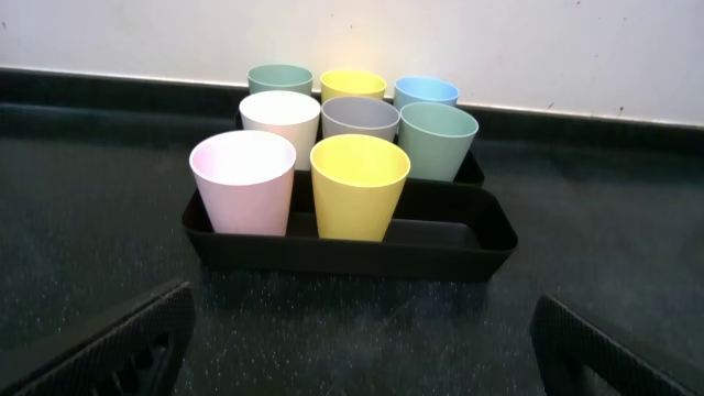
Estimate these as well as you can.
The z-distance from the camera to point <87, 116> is 481mm.
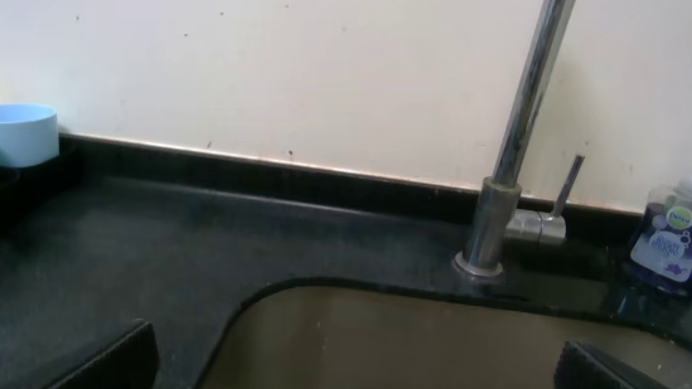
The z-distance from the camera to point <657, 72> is 449mm.
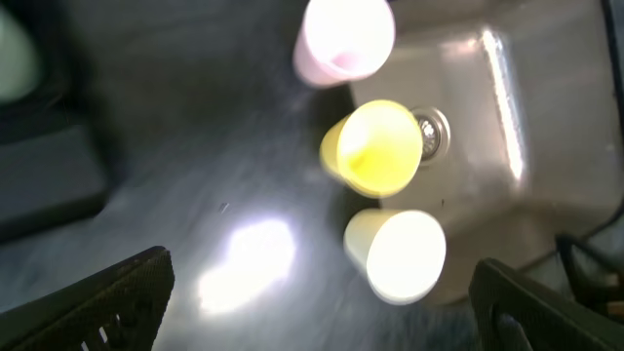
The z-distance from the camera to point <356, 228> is 321mm.
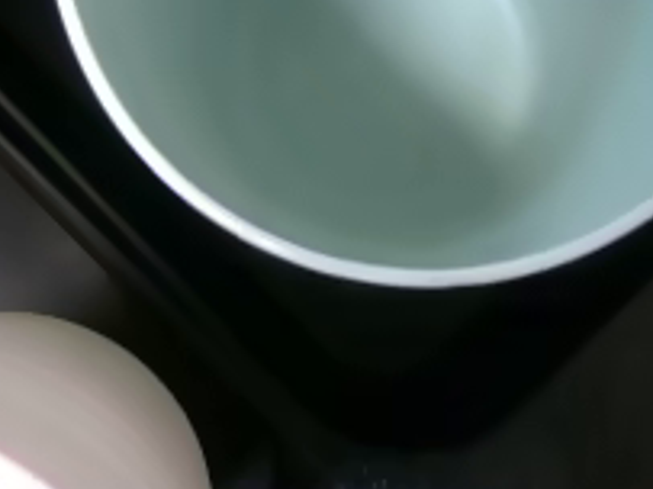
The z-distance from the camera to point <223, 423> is 192mm.
